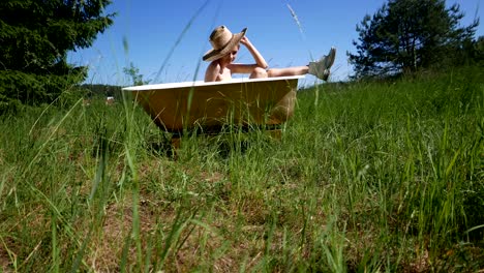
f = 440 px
### The white sneaker at column 323, row 65 from the straw hat at column 222, row 42, distance in metres? Use a full sentence.
The real-world distance between the white sneaker at column 323, row 65 and the straw hat at column 222, row 42 is approximately 0.89 m.

### The point at column 284, row 95 from the girl in bathtub at column 260, row 67, distance in metres? Use a full sentence.
The real-world distance between the point at column 284, row 95 and the girl in bathtub at column 260, row 67 is approximately 0.74 m.

### The point at column 248, row 200 from the hat brim at column 225, row 49, distance in metres? Use a full sentence.
The real-world distance between the point at column 248, row 200 and the hat brim at column 225, row 49 is approximately 1.80 m.

### The point at column 440, row 187 from the point at column 154, row 105, distance in metres? Use a full sentence.
The real-world distance between the point at column 440, row 187 and the point at column 154, row 105 is approximately 2.05 m.

### How far is the girl in bathtub from where the picture was taken in metres? Use a full sentence.
As far as I can tell, the girl in bathtub is 4.01 m from the camera.

